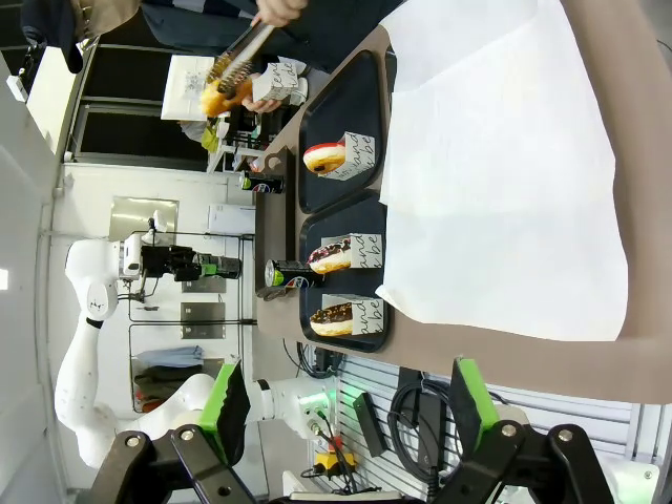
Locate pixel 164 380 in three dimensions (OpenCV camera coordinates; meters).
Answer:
(-2.106, 1.478, 4.153)

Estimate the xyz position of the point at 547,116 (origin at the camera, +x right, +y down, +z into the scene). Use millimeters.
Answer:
(207, -141, 315)

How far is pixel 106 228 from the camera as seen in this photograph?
413.1 cm

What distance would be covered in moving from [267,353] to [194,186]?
7.515 feet

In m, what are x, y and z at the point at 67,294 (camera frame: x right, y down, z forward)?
(-3.341, 0.434, 3.876)

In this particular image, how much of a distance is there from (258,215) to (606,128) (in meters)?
1.07

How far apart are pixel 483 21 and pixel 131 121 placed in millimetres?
5089

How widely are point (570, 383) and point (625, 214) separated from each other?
164mm

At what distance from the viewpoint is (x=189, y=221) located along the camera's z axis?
4557 mm

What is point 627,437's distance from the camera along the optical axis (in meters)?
0.34

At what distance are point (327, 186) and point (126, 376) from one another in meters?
4.55

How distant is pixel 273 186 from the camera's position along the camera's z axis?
987 mm

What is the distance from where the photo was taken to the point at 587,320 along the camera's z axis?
10.81 inches

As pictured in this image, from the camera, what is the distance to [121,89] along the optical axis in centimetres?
417.0

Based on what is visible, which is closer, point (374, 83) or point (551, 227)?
point (551, 227)

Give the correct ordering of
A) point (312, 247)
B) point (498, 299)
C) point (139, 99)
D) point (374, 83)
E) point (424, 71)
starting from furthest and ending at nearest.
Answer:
1. point (139, 99)
2. point (312, 247)
3. point (374, 83)
4. point (424, 71)
5. point (498, 299)

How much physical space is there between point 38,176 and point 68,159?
0.69 m

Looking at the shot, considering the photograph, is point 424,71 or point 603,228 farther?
point 424,71

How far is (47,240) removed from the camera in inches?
146.86

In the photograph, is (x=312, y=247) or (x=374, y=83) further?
(x=312, y=247)

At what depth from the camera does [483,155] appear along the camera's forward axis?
1.268 feet

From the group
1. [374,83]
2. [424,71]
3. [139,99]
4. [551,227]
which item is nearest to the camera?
[551,227]

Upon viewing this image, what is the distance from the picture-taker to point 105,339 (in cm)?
404.7
